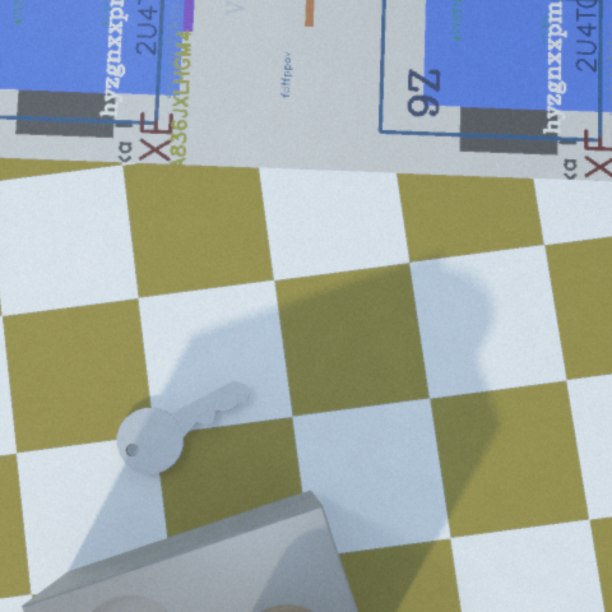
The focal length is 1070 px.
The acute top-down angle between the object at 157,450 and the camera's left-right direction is 37 deg.
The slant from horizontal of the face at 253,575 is 0 deg.
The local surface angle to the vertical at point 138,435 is 90 deg.
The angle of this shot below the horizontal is 83 deg.
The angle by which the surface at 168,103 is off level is 0 deg.
